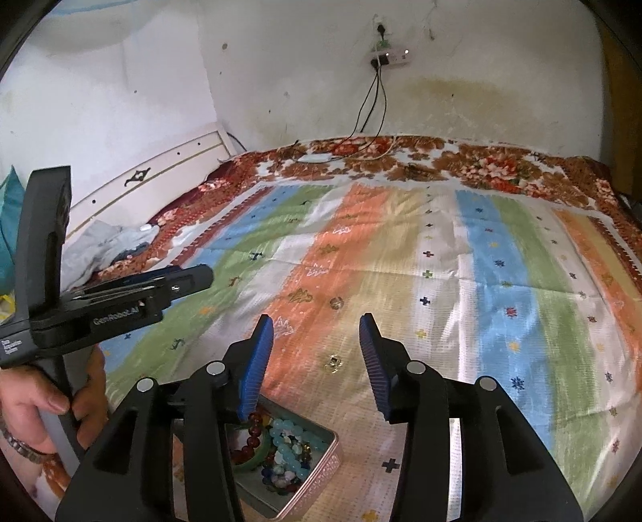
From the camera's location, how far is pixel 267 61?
90.7 centimetres

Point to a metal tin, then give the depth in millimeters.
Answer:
(321, 465), 134 millimeters

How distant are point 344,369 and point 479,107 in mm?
1098

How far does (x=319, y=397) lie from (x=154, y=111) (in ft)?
4.33

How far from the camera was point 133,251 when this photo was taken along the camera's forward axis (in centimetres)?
61.2

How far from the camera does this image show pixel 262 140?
3.980 feet

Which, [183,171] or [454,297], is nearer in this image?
[454,297]

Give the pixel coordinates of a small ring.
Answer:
(336, 301)

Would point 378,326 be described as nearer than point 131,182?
Yes

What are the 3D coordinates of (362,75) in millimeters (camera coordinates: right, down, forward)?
(185, -810, 828)

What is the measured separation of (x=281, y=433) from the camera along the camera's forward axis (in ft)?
0.68

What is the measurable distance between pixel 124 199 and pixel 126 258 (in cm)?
38.4

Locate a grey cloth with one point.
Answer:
(100, 249)

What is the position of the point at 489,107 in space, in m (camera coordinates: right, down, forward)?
(0.709, -0.651, 0.692)

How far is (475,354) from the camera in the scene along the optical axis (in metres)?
0.25

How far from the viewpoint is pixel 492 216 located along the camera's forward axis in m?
0.49

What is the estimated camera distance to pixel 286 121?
3.600 ft

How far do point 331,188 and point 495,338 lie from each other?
631 millimetres

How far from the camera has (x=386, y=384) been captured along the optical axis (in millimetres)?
75
